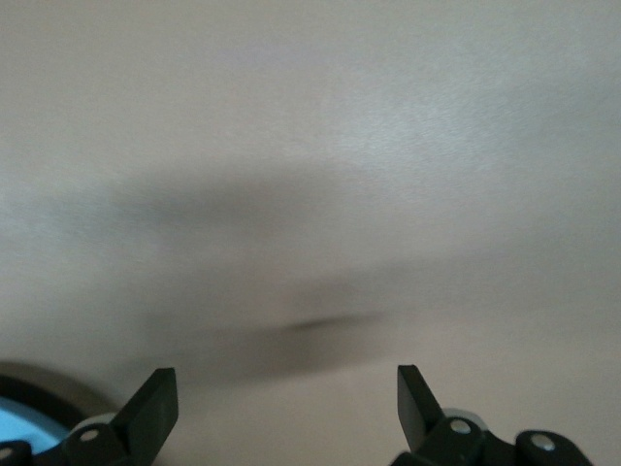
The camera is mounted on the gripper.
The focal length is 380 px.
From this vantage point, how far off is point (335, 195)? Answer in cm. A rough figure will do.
21 centimetres
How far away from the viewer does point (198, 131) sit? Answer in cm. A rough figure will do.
20 centimetres
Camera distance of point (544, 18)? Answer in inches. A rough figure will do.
8 inches
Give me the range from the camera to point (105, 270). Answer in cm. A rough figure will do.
22 centimetres
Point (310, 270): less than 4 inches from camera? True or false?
False
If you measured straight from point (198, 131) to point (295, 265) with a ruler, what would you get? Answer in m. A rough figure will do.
0.09 metres
